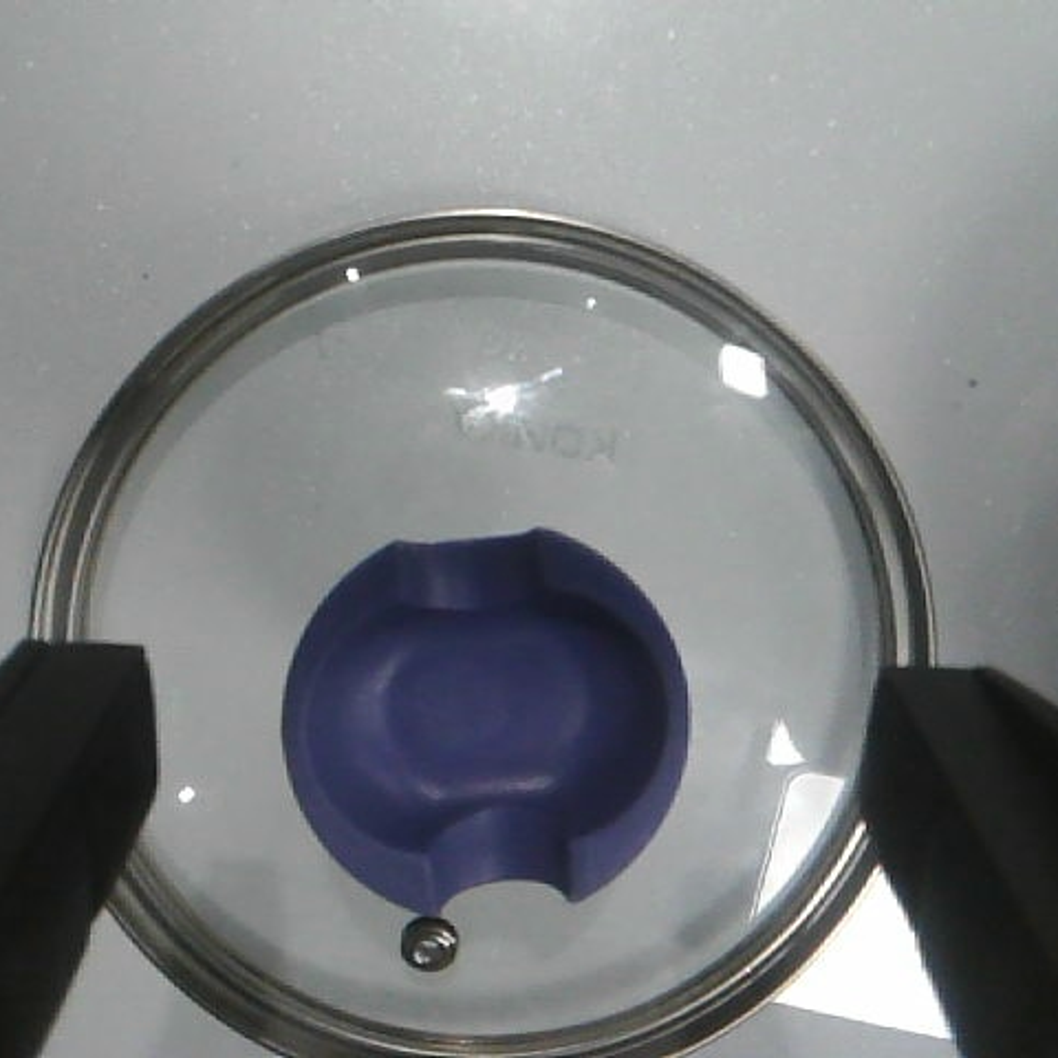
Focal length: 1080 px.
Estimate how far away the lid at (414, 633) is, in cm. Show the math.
Real span ≈ 17.8 cm
Endpoints: (36, 633), (926, 633)
Apparent span = 926 − 36 = 890 px
Depth = focal length × real span / apparent span = 1080 × 17.8 / 890 = 21.6 cm
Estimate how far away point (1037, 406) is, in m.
0.22
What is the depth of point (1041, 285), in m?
0.22
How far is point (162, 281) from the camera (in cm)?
22.1
